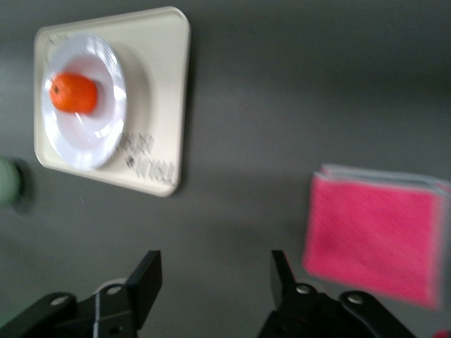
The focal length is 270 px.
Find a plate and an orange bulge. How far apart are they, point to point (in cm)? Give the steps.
Plate: at (85, 140), depth ≈ 49.8 cm
Orange bulge: at (72, 91), depth ≈ 43.0 cm
Gap across the image ≈ 7.2 cm
Depth gap = 49.8 - 43.0 = 6.8 cm
Total distance = √(gap across the image² + depth gap²) = √(7.2² + 6.8²) = 9.9 cm
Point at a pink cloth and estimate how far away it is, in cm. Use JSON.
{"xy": [373, 239], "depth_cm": 26.6}
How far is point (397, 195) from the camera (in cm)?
25.5
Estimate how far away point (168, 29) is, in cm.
39.2
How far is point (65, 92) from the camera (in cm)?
42.7
